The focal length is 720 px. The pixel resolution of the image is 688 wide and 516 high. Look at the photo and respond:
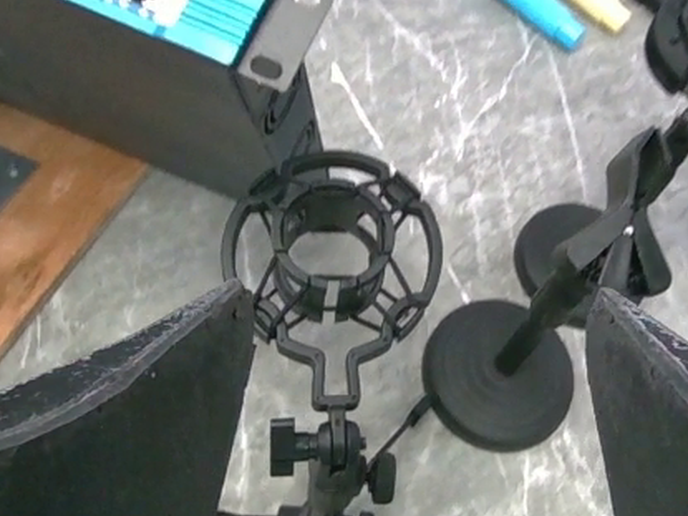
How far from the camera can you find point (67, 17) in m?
0.282

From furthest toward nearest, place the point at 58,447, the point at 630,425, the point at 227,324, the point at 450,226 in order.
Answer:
the point at 450,226, the point at 227,324, the point at 630,425, the point at 58,447

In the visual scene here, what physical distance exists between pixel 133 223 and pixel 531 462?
32.7 cm

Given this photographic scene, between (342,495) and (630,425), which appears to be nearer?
(630,425)

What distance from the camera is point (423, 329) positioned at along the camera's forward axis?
0.520m

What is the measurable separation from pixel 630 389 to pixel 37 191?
0.495 m

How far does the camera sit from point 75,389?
0.096 metres

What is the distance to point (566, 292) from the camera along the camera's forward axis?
1.157ft

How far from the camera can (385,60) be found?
64.6cm

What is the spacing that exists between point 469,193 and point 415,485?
0.238 metres

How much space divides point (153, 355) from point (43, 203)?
1.503 ft

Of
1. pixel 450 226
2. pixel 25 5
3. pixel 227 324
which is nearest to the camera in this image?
pixel 227 324

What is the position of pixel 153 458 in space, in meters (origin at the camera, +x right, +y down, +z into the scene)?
(-0.026, 0.027, 0.105)

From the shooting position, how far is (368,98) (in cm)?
62.2

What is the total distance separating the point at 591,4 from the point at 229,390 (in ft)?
2.241

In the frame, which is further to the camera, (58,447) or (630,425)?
(630,425)

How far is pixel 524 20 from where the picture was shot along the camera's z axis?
27.33 inches

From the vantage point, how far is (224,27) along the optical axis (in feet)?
0.831

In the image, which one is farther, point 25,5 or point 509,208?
point 509,208

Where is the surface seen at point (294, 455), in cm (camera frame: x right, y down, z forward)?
(-1.7, 7.4, 28.0)

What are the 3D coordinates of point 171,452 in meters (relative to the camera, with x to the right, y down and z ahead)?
(-0.025, 0.028, 0.112)

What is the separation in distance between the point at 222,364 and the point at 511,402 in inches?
15.28

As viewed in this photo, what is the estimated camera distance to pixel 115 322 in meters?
0.502
